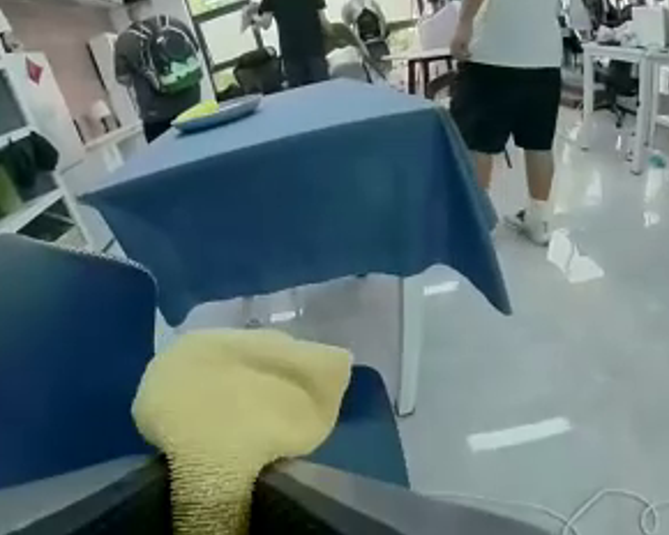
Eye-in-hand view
Camera distance of pixel (x=427, y=347)? Reply in plain English.
Answer: The picture puts pixel (x=427, y=347) at a depth of 1189 mm.
Looking at this photo, is pixel (x=56, y=178) farther from the camera than the cloth at (x=234, y=395)? (yes/no)
Answer: yes
What is the distance between the camera and pixel (x=358, y=199)? Reply in plain English.
Answer: Pixel (x=358, y=199) is at a depth of 577 mm.
Which one is more in the foreground, pixel (x=301, y=47) or pixel (x=118, y=393)? Reply in plain English.
Answer: Of pixel (x=118, y=393) and pixel (x=301, y=47), the one nearer the lens is pixel (x=118, y=393).
Estimate how far the cloth at (x=234, y=395) lies from pixel (x=358, y=199) in the physical scene. Reply in plain English.
Answer: The distance from pixel (x=358, y=199) to the cloth at (x=234, y=395) is 505 mm.
Work out how far pixel (x=372, y=185) is from the camera's viewpoint. Reply in plain English.
Answer: The estimated depth of pixel (x=372, y=185) from the camera is 566 mm.
Tell me how far it is between pixel (x=86, y=35) and pixel (x=301, y=47). Reply in plain English.
Answer: From pixel (x=86, y=35) to pixel (x=301, y=47) it is 2743 mm.
How far away from the viewer does pixel (x=86, y=35) sit? Reply in plain English.
Answer: The depth of pixel (x=86, y=35) is 2981 mm.
